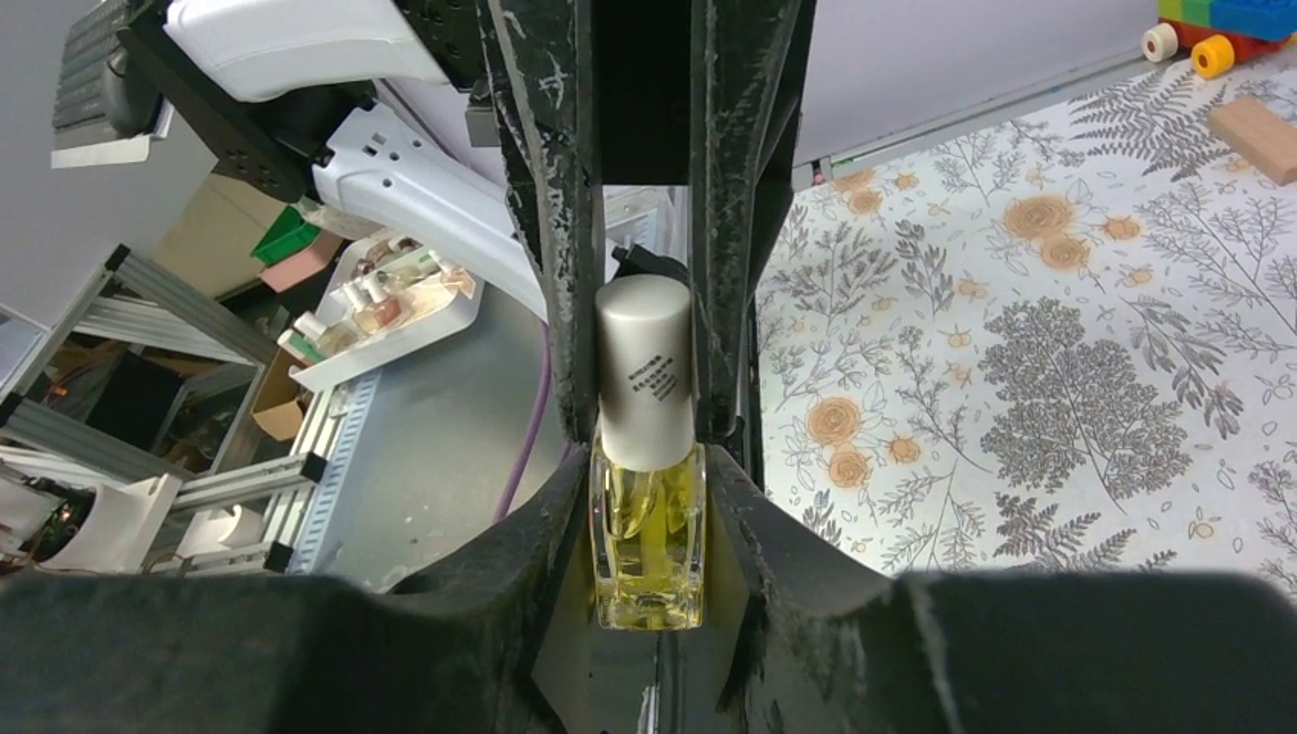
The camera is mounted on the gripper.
Tell me how wide the bottle near (646, 459) is. [millimeters] Just the number.
Answer:
19
What's the as-the-crow-flies distance from the white cap near (641, 302) to the bottle near (646, 459)? [millimeters] Just the number.
Answer:
27
